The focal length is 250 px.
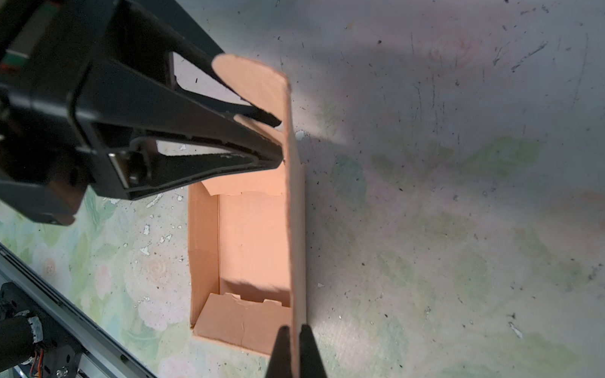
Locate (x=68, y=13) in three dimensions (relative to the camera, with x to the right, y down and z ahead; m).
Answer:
(-0.077, -0.054, 0.082)

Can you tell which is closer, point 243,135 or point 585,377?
point 243,135

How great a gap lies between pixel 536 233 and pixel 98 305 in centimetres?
48.9

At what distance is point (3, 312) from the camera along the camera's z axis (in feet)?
1.210

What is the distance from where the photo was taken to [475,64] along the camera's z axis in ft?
0.705

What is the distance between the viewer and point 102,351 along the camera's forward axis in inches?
12.96

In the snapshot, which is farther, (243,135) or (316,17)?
(316,17)

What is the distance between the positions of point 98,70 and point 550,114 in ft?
0.906

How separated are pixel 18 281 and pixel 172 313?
12.59 inches

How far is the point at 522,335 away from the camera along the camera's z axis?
0.196 meters

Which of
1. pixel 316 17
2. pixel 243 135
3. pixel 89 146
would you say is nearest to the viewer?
pixel 89 146

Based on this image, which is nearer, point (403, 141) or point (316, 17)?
point (403, 141)

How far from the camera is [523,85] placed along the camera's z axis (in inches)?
8.05

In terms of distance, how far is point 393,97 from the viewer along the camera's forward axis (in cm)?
23.3

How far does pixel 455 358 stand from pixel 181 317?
0.912 ft

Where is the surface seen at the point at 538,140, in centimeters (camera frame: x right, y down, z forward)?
(17.7, -3.4, 20.0)

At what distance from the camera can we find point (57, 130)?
0.260 feet

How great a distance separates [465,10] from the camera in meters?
0.219

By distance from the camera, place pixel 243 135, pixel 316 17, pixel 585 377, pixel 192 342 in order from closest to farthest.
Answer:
pixel 243 135 → pixel 585 377 → pixel 316 17 → pixel 192 342

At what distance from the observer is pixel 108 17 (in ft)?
0.285

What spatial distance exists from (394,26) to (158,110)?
228mm

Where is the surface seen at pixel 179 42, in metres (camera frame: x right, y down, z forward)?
(-0.053, -0.059, 0.109)

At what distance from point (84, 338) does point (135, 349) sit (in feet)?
0.318
